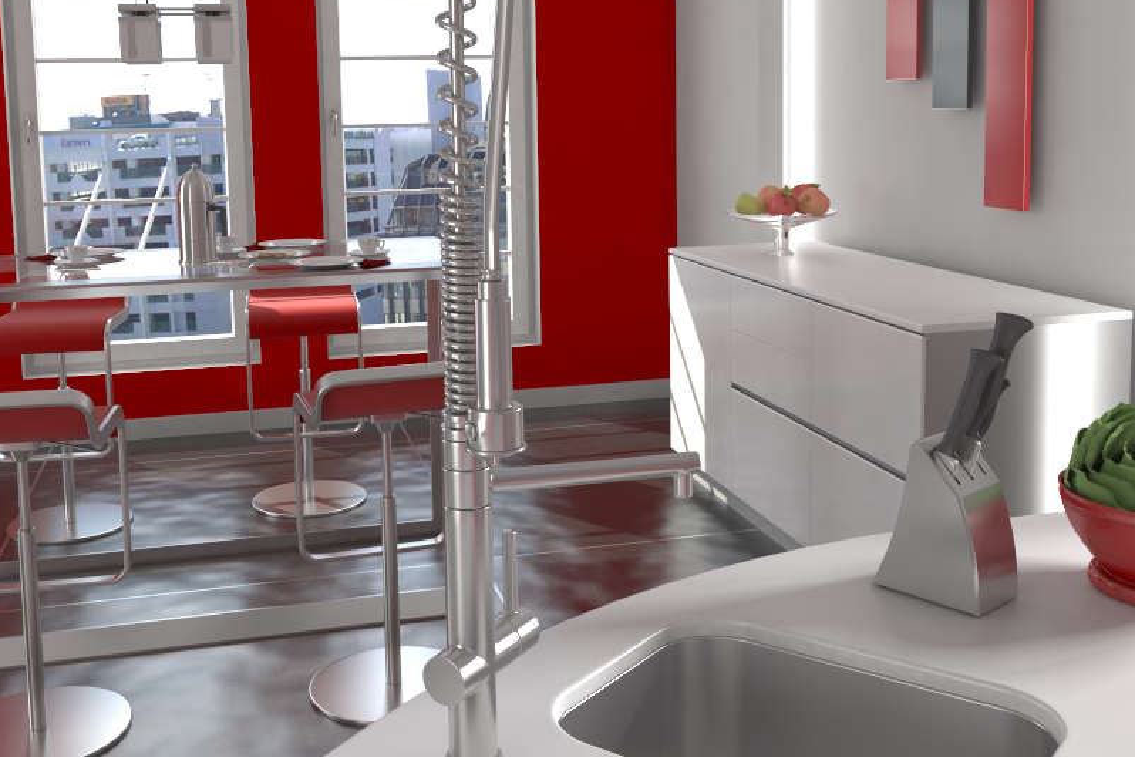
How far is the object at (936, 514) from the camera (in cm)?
143.0
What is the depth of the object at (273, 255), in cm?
371.1
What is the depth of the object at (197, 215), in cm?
366.0
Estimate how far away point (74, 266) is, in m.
3.634
